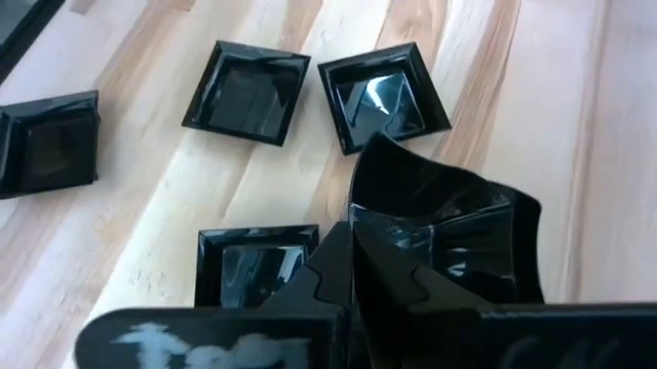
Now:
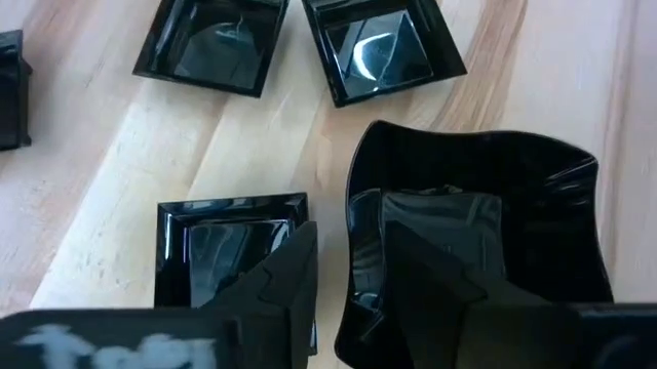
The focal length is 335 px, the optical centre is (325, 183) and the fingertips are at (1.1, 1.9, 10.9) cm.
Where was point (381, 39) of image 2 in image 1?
[381, 96]
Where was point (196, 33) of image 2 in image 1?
[232, 92]
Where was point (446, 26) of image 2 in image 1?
[434, 88]
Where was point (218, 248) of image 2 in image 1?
[245, 268]
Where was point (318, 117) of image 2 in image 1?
[329, 163]
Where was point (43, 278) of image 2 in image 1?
[103, 290]
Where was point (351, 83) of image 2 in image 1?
[356, 133]
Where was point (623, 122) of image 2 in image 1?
[588, 170]
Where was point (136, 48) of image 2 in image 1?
[184, 104]
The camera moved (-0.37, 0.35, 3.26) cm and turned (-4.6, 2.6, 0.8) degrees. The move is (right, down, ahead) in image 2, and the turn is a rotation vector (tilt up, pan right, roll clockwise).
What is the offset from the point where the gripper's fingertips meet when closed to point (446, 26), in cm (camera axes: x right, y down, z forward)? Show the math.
Same point in image 1: (434, 88)
Lens distortion: small
With the camera's turn undone = (434, 88) rotated by (4.6, -2.6, -0.8) degrees = (419, 58)
Shift in y = 58 - 26 = 32 px
Pixels from centre = 58 - 183 = -125 px
Depth = (focal length * move down - pixels from centre * move ahead) / shift = (335 * 0.35 - (-125) * 3.26) / 32 = (117.25 - (-407.5)) / 32 = 524.75 / 32 = 16.4 cm
Right of the camera = (x - centre x) * depth / focal length = (446 - 325) * 16.4 / 335 = 5.9 cm
Down from the camera = (y - centre y) * depth / focal length = (26 - 183) * 16.4 / 335 = -7.7 cm
From the fingertips = (right, down, depth) - fingertips = (5.9, -7.7, 16.4) - (1.1, 1.9, 10.9) = (4.8, -9.6, 5.5) cm
Between the fingers? no
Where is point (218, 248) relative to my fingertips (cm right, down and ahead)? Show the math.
Same point in image 1: (245, 268)
Lens distortion: small
With the camera's turn undone = (245, 268) rotated by (4.6, -2.6, -0.8) degrees = (231, 242)
Shift in x = 231 - 218 = 13 px
Pixels from centre = 231 - 325 = -94 px
Depth = (focal length * move right - pixels from centre * move ahead) / shift = (335 * (-0.37) - (-94) * 3.26) / 13 = (-123.95 - (-306.44)) / 13 = 182.49 / 13 = 14.0 cm
Right of the camera = (x - centre x) * depth / focal length = (218 - 325) * 14.0 / 335 = -4.5 cm
Down from the camera = (y - centre y) * depth / focal length = (248 - 183) * 14.0 / 335 = 2.7 cm
From the fingertips = (right, down, depth) - fingertips = (-4.5, 2.7, 14.0) - (1.1, 1.9, 10.9) = (-5.6, 0.8, 3.1) cm
Between the fingers? no
